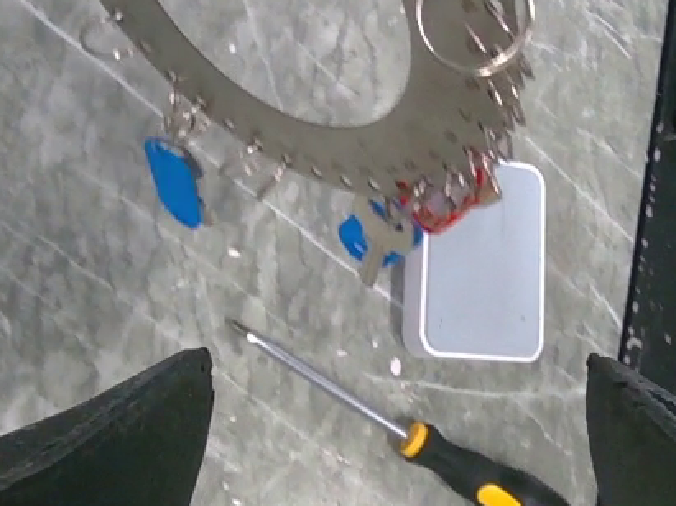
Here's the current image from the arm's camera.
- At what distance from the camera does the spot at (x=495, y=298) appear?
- 0.348 metres
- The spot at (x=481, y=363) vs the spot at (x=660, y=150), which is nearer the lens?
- the spot at (x=481, y=363)
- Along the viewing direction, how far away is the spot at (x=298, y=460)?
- 0.327 metres
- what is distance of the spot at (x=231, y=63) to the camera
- 0.350 metres
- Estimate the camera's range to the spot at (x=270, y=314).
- 0.335 metres
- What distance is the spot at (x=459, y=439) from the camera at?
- 0.353 metres
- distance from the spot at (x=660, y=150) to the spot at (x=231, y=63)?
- 0.264 metres
